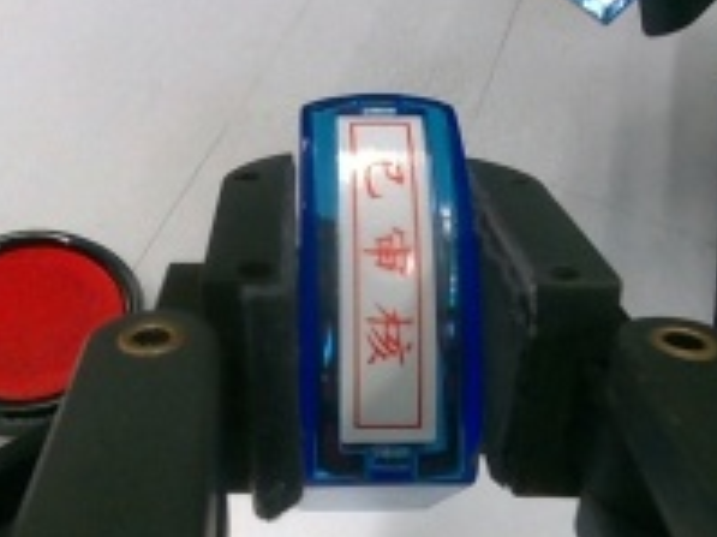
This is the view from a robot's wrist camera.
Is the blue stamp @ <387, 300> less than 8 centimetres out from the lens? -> no
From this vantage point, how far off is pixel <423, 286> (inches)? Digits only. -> 3.9
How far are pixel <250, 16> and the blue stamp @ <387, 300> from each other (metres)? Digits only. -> 0.290
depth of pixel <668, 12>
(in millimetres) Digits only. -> 217
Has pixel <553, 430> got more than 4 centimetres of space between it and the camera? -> yes
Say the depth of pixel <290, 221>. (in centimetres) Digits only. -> 10.0
